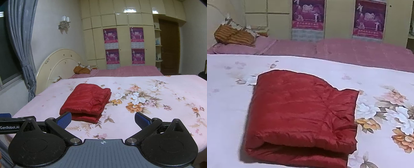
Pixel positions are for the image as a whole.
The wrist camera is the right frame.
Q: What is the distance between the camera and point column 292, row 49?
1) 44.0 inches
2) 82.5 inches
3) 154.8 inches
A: 2
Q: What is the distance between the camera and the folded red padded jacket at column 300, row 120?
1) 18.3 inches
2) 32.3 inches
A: 1
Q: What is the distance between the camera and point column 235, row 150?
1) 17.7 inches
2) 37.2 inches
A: 1
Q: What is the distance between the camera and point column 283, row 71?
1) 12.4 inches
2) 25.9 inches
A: 2
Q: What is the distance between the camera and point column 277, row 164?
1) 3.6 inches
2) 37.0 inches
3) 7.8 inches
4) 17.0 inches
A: 4
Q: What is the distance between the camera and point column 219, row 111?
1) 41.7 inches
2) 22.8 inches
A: 2
